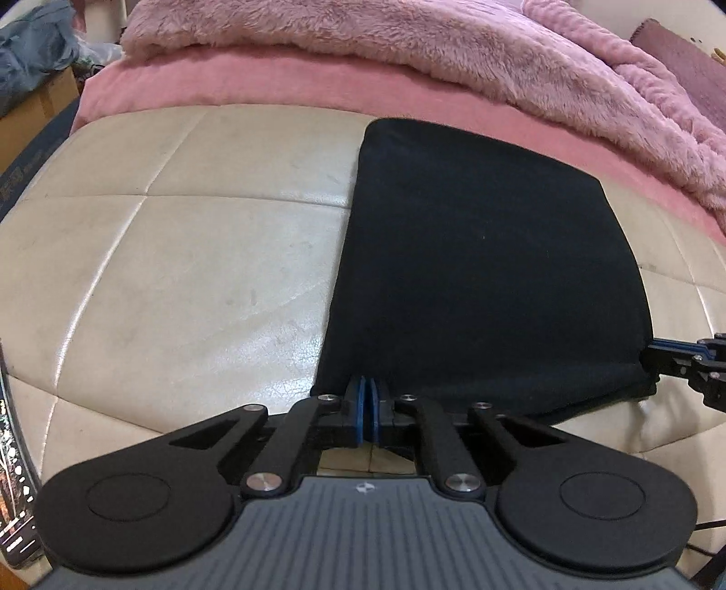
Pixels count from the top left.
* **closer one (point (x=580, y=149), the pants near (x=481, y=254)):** The pants near (x=481, y=254).
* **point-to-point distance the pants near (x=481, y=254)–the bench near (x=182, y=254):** 0.195 meters.
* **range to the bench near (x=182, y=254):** 0.204 meters.
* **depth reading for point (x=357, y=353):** 0.156 meters.
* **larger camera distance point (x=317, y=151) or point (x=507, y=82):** Point (x=507, y=82).
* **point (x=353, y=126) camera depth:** 0.305 meters.
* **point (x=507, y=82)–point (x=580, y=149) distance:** 0.136 meters.
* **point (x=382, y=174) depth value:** 0.219 meters.
